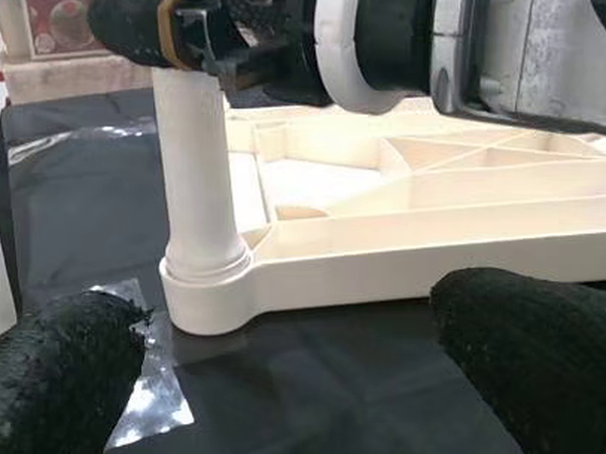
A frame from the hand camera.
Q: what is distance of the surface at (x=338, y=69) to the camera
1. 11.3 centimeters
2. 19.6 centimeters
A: 2
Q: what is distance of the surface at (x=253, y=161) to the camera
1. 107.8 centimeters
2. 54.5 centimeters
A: 2
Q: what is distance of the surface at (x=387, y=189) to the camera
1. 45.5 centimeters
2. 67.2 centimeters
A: 1
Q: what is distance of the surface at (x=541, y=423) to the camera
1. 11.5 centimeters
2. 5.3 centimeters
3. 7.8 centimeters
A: 3
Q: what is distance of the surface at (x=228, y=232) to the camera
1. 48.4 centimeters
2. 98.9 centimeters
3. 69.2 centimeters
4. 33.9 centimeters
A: 4
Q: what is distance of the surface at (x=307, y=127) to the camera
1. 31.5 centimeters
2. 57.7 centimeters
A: 2
